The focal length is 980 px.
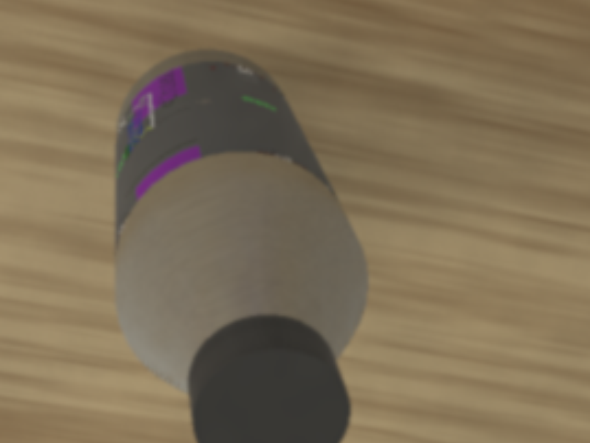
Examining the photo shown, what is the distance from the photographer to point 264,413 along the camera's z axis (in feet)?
0.599

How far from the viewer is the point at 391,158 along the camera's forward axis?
34.1 centimetres

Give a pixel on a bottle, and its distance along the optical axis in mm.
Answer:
[235,264], 201 mm

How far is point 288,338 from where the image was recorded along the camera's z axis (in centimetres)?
18.2

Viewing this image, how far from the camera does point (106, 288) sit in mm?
343

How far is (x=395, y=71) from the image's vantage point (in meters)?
0.329
